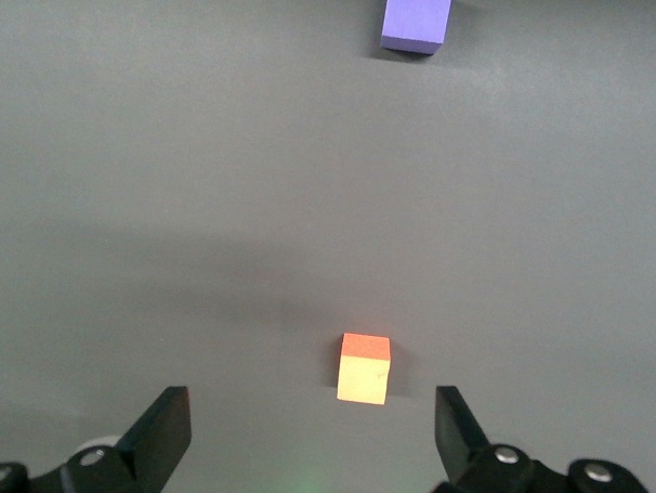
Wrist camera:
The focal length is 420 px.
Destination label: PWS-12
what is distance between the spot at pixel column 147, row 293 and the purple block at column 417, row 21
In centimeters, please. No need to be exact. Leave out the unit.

47

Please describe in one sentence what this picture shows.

Two coloured blocks rest on a plain grey surface, with the black fingers of a gripper visible at the lower edge.

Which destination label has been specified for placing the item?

PWS-12

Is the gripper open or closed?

The gripper is open.

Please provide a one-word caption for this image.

Blocks

